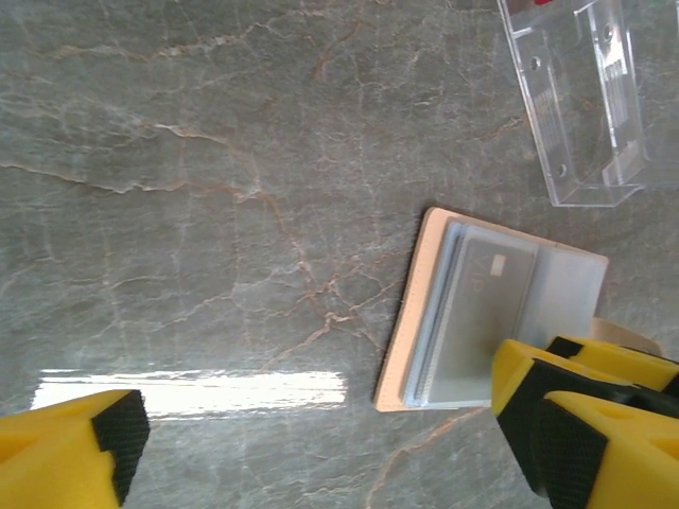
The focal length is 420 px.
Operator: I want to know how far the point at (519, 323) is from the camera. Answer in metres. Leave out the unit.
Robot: 0.236
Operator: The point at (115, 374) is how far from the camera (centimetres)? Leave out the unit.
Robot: 15.1
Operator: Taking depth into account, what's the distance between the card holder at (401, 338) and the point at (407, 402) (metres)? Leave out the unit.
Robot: 0.034
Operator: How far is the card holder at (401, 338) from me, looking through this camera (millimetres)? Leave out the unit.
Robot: 206
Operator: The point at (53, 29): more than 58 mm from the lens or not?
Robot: Yes.
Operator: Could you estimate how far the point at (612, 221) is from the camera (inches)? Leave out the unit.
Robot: 10.8
